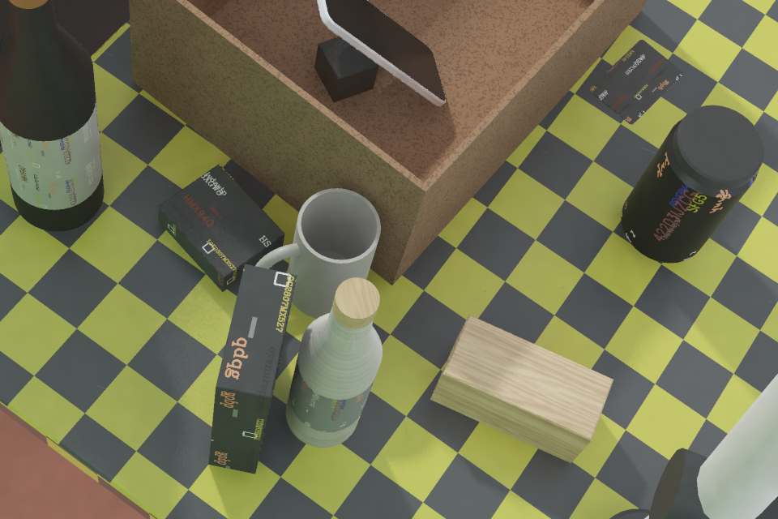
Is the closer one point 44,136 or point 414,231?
point 44,136

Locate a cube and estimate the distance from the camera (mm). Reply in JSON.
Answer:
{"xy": [344, 69], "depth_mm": 1206}

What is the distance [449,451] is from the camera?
111.3 centimetres

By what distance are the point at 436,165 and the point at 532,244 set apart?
0.367ft

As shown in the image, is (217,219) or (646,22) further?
(646,22)

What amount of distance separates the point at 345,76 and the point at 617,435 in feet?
1.28

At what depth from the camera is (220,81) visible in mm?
1109

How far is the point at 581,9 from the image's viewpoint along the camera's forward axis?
1.32 metres

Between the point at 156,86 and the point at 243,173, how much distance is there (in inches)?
4.28

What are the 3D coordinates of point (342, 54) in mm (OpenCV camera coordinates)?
(-42, -182, 1212)

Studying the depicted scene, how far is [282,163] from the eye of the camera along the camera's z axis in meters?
1.14

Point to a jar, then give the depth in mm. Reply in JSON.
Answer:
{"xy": [692, 183], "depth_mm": 1100}

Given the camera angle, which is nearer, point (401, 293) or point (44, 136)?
point (44, 136)

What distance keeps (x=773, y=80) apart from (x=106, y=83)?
0.64 m

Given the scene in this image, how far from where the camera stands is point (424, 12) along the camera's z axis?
1.29m

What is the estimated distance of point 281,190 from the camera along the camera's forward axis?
3.869ft

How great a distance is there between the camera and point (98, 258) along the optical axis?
1141mm

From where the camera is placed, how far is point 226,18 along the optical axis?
4.133 feet

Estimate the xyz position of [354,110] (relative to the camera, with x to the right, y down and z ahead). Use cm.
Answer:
(-3.1, -13.5, 123.7)
